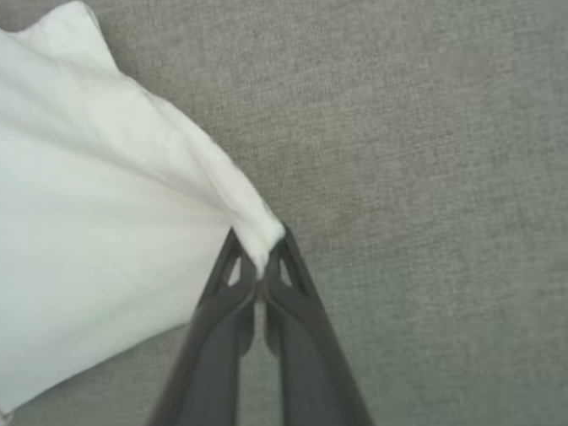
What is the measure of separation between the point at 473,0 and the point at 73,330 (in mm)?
178

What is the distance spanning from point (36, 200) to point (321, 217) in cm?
9.9

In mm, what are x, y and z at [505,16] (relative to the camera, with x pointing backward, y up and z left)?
(-140, 65, -73)

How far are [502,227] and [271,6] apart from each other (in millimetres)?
107

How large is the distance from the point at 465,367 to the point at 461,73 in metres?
0.096

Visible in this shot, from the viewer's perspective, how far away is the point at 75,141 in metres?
0.131

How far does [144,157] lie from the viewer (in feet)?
0.416

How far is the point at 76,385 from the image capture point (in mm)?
152

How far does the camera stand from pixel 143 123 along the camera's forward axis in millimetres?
125

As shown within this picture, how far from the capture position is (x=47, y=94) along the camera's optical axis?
0.129 m

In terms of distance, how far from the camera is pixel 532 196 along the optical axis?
0.139 meters

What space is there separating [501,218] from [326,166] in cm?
5.8

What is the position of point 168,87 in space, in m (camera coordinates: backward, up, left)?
(-0.144, 0.045, 0.042)

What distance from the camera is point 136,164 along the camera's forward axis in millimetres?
129

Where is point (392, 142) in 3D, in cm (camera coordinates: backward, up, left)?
(-14.1, 2.4, -3.6)

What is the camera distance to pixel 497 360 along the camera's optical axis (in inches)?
5.54

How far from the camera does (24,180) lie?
136mm

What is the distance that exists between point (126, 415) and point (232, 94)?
124mm
